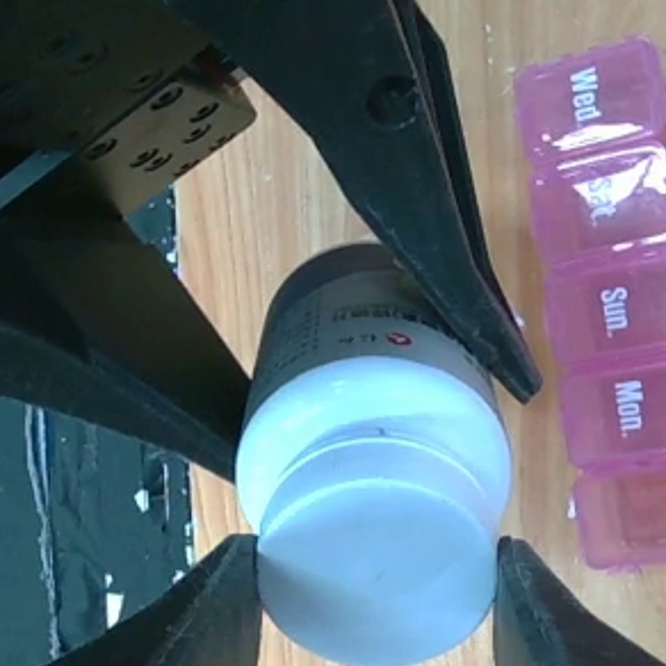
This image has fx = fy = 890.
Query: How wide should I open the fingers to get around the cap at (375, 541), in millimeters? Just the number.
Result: 36
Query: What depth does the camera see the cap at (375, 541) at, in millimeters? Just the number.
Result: 135
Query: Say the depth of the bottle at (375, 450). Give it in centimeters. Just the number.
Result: 13.5
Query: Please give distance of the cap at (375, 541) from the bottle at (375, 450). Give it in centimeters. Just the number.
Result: 1.4
